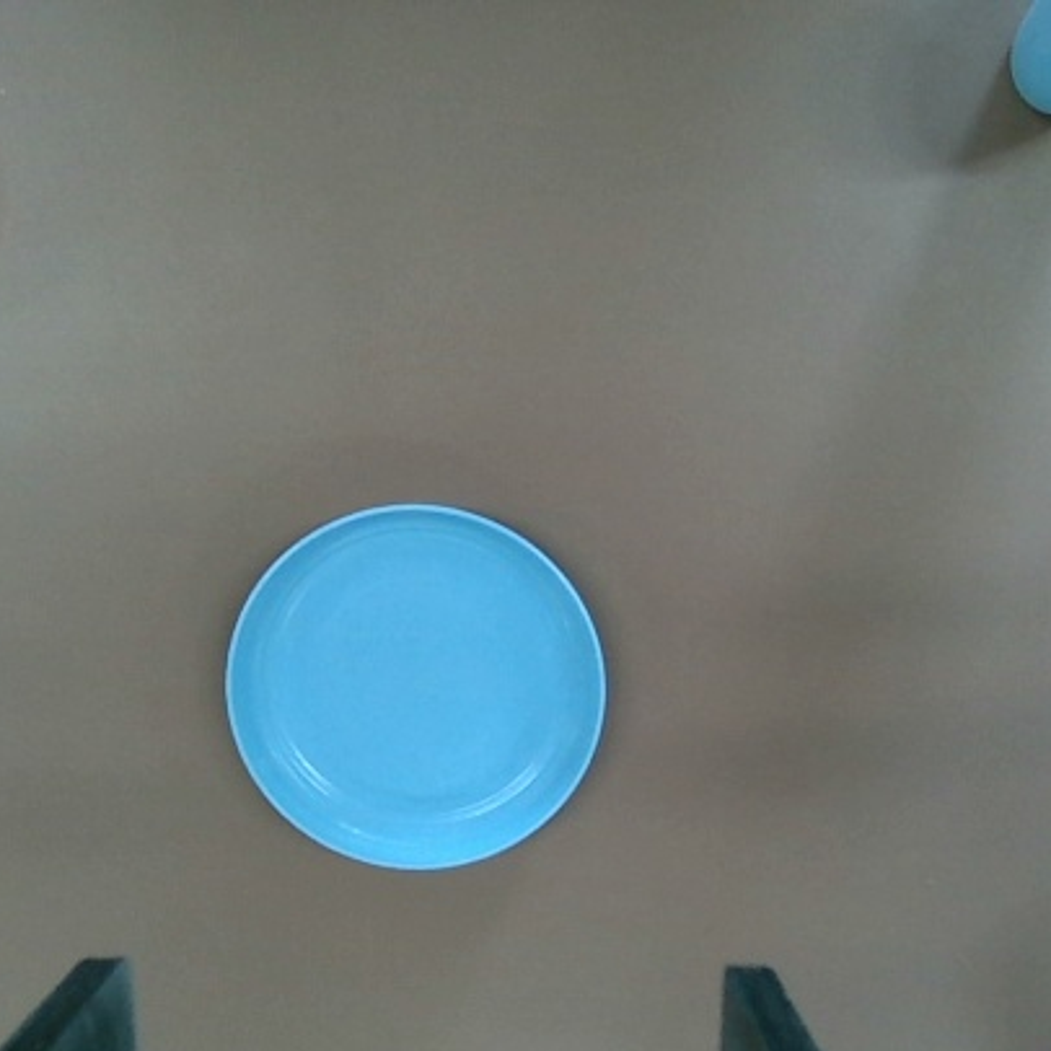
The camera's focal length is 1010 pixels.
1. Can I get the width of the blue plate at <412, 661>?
About 19.9 centimeters across.
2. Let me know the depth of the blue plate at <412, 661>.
Approximately 54.0 centimeters.
